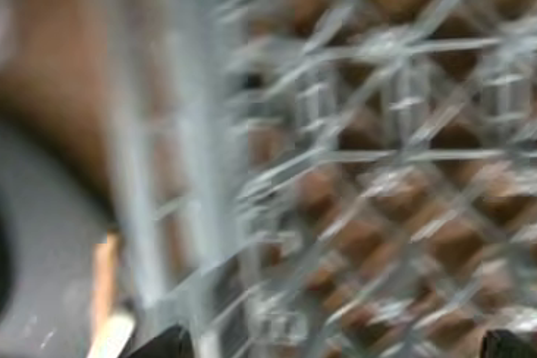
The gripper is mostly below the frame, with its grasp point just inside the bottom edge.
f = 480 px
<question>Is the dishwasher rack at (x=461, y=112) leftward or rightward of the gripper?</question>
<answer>right</answer>
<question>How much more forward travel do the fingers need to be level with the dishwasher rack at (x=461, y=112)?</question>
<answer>approximately 0.17 meters</answer>
